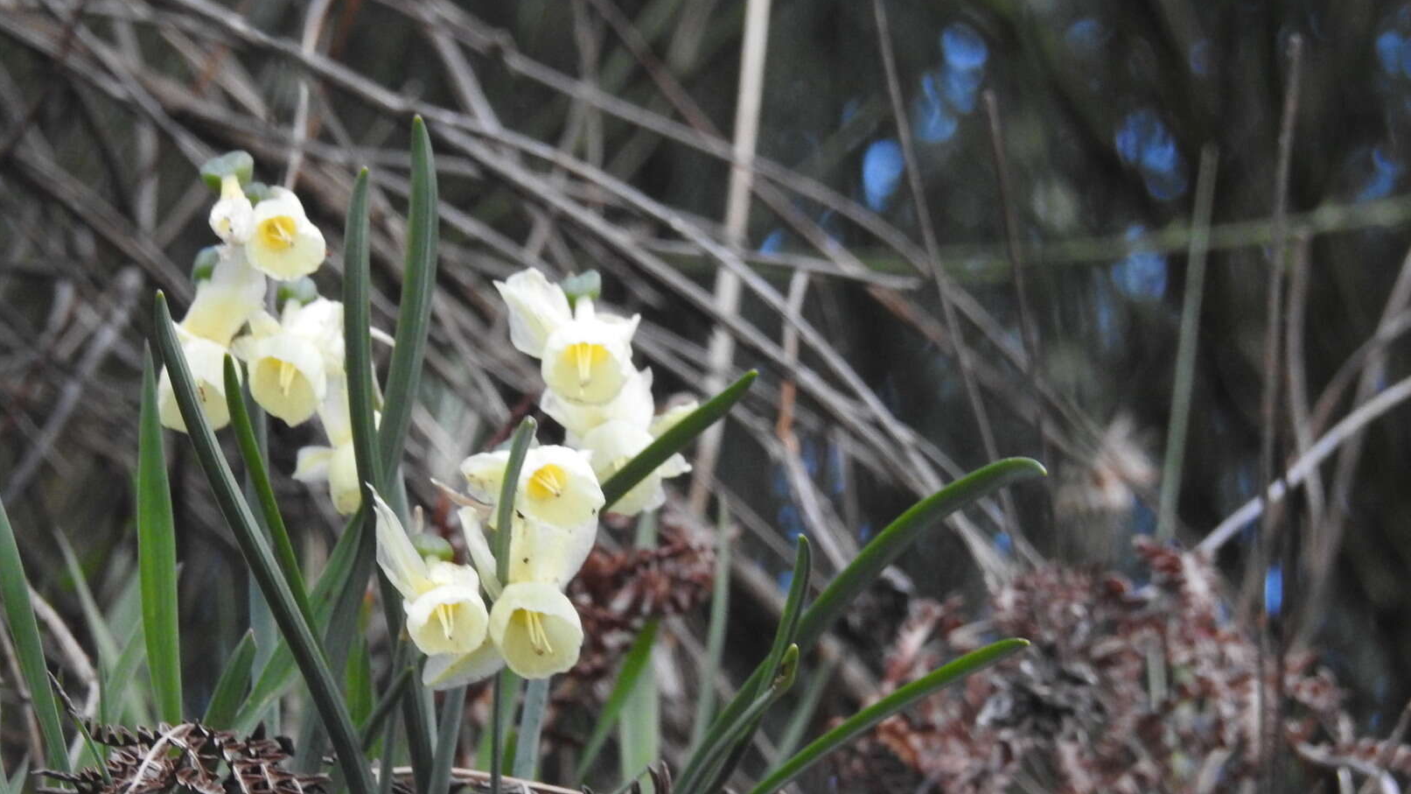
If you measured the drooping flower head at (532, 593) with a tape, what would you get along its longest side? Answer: It measures roughly 1.3 in.
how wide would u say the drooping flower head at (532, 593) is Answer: Close to 0.7 in.
